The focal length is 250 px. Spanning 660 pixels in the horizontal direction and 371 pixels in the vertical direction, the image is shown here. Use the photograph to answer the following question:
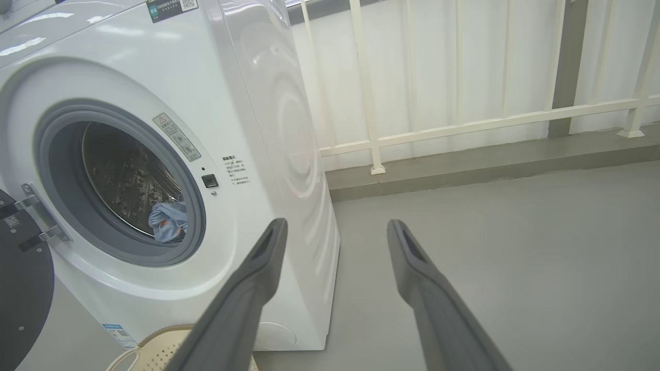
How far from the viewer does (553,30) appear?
98.7 cm

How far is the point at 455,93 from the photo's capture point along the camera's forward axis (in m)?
1.204

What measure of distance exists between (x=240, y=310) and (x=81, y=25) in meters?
0.467

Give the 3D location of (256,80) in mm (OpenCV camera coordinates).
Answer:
(-116, -204, 412)

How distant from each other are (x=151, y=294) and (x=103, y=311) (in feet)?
0.606

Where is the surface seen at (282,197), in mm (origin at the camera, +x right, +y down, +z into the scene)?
(-83, -14, 459)

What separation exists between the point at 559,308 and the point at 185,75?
0.866 m

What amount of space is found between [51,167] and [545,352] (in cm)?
103.3

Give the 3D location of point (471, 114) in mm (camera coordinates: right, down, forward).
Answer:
(699, -445, 1221)

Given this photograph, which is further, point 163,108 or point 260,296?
point 163,108

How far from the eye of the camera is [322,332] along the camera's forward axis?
58.4 centimetres

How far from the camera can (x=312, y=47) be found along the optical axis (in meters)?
1.197

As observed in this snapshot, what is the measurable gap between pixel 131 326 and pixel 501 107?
63.89 inches

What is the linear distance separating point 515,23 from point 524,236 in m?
0.896

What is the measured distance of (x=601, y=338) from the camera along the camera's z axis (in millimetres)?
484

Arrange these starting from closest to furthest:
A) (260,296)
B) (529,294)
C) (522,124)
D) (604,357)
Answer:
(260,296), (604,357), (529,294), (522,124)

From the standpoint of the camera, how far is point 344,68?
4.066 ft

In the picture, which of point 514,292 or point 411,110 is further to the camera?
point 411,110

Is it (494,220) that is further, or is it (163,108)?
(494,220)

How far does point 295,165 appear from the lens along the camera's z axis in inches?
21.78

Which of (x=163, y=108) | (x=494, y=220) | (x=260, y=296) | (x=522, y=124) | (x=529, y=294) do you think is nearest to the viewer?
(x=260, y=296)

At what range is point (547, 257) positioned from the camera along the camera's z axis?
0.702 metres

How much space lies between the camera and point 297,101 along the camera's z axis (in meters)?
0.641
